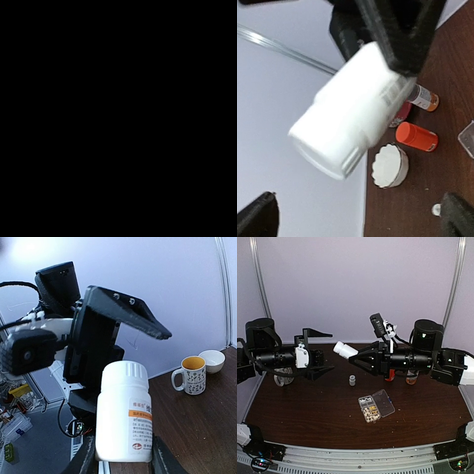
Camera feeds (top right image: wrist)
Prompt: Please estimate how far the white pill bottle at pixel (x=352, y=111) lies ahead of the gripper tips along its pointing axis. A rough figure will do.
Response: 6 millimeters

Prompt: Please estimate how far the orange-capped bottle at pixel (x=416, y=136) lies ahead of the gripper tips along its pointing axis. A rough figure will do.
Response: 343 millimeters

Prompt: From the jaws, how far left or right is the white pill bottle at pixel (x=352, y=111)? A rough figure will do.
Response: 3 millimeters left

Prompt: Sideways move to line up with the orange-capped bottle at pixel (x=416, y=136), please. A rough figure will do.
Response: 135 millimeters right

